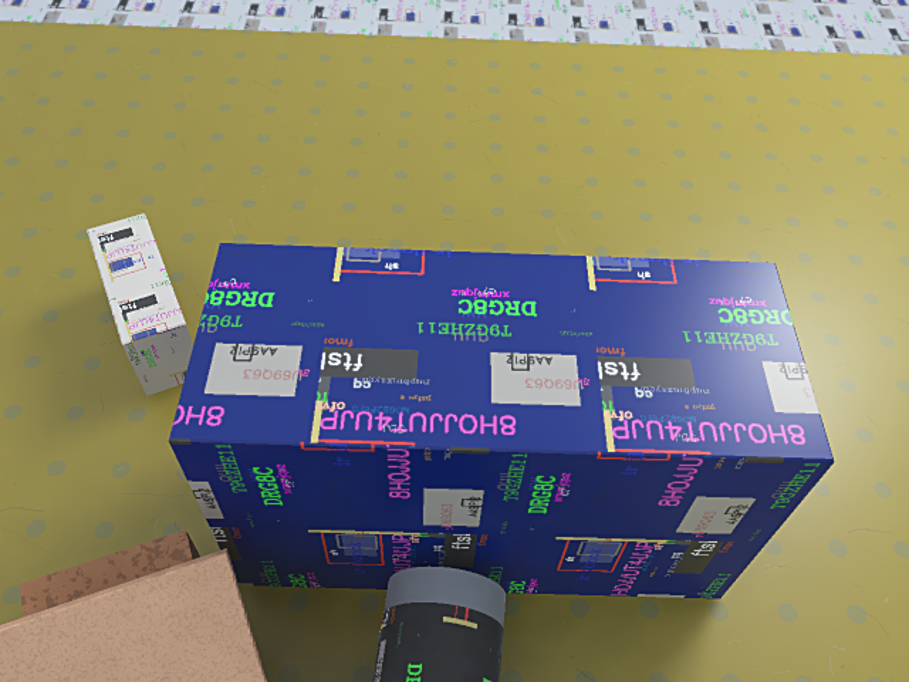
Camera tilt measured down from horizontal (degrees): 53
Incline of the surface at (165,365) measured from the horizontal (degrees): 90
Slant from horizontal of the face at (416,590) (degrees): 28
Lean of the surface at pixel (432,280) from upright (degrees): 90
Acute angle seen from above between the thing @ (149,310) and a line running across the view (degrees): 64
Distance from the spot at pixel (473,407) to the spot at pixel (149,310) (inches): 8.3
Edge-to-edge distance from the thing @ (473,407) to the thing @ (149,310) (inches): 1.8
